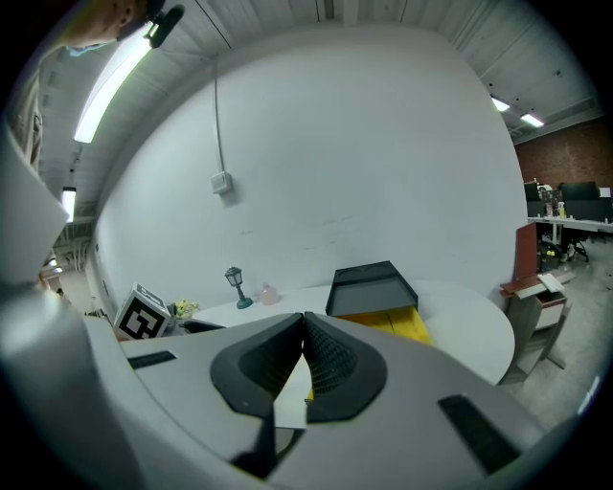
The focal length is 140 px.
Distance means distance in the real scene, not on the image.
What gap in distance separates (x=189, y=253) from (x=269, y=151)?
726mm

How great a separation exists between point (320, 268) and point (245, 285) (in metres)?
0.39

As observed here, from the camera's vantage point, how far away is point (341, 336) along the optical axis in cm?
7.0

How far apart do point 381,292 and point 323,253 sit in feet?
1.02

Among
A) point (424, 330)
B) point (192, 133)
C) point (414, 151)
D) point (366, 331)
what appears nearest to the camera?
point (366, 331)

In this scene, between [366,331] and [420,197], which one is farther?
[420,197]

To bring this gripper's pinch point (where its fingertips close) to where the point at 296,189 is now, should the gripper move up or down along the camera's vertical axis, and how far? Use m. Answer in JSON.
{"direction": "up", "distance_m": 0.285}

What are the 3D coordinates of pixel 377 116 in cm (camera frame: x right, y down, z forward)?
(31.9, -58.4, 49.6)

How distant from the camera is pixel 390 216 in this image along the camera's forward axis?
55.9 centimetres

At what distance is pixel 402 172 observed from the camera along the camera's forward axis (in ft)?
1.72

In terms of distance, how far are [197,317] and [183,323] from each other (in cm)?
52.7

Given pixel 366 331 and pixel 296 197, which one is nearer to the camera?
pixel 366 331

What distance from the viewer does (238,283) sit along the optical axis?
58.1cm

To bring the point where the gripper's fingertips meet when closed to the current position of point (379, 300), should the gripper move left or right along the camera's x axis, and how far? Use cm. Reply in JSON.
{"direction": "right", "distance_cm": 18.1}

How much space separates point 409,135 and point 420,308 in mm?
716

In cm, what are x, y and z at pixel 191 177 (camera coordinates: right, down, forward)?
(-67.3, -37.8, 65.2)

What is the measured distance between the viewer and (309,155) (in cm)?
56.5

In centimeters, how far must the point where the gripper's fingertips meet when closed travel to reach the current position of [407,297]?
31.0

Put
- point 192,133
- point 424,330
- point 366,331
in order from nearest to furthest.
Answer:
point 366,331 → point 424,330 → point 192,133

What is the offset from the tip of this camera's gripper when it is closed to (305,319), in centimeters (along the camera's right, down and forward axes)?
(0.5, 0.2, -0.9)

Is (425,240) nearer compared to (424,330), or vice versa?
(424,330)

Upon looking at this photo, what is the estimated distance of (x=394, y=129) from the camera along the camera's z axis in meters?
0.50

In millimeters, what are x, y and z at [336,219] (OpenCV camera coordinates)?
(118, -99, 590)

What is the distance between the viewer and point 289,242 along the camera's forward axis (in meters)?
0.63

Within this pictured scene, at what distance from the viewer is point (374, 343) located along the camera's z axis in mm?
62

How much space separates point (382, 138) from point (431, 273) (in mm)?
665

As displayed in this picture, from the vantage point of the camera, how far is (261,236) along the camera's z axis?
64.2 cm
